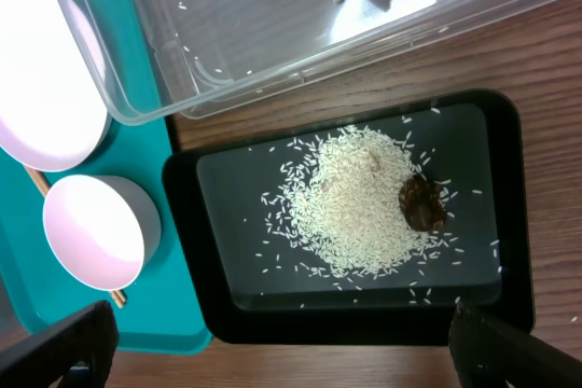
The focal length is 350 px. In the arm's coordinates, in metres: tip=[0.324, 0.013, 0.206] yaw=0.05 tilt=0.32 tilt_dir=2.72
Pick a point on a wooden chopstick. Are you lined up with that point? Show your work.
Wooden chopstick: pixel (37, 176)
Spot straight below the gripper: (355, 166)
Error right in the image: about -0.354 m
Error up in the image: about -0.035 m
Image right, in the arm's axes = (cos(yaw), sin(yaw)) = (cos(0.05), sin(0.05)) = (0.999, 0.050)
Image up, in the arm's axes = (-sin(yaw), cos(yaw)) = (-0.050, 0.999)
Move = error right * image right + error up * image up = -0.354 * (0.999, 0.050) + (-0.035) * (-0.050, 0.999) = (-0.352, -0.053) m
Goal = tip + move = (0.324, 0.013) + (-0.352, -0.053) = (-0.028, -0.040) m
Distance to move = sqrt((-0.352)^2 + (-0.053)^2) = 0.356 m
Lined up (within 0.02 m)? 0.356 >= 0.02, so no
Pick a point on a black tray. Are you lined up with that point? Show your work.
Black tray: pixel (252, 300)
Spot straight below the gripper: (355, 166)
Error right in the image: about -0.093 m
Error up in the image: about -0.148 m
Image right, in the arm's axes = (cos(yaw), sin(yaw)) = (cos(0.05), sin(0.05)) = (0.999, 0.050)
Image up, in the arm's axes = (-sin(yaw), cos(yaw)) = (-0.050, 0.999)
Move = error right * image right + error up * image up = -0.093 * (0.999, 0.050) + (-0.148) * (-0.050, 0.999) = (-0.086, -0.153) m
Goal = tip + move = (0.324, 0.013) + (-0.086, -0.153) = (0.238, -0.140) m
Distance to move = sqrt((-0.086)^2 + (-0.153)^2) = 0.176 m
Lined up (within 0.02 m)? 0.176 >= 0.02, so no
